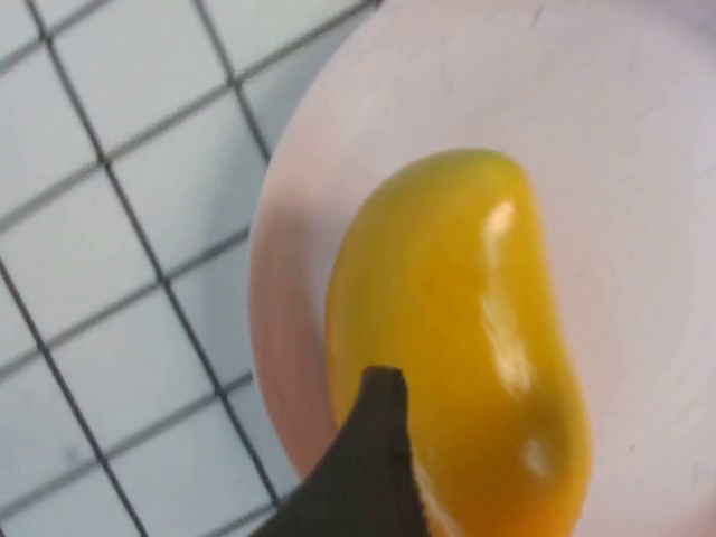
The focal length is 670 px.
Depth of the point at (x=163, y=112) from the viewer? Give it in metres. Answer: About 0.225 m.
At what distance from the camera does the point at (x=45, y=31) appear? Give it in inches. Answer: Somewhere near 8.9 in.
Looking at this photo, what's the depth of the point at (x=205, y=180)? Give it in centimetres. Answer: It's 22.6 cm away.
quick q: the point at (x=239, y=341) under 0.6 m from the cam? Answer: Yes
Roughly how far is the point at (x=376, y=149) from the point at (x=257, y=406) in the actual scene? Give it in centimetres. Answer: roughly 9.7 cm
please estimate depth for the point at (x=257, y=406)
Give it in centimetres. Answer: The point at (x=257, y=406) sits about 23.5 cm away.
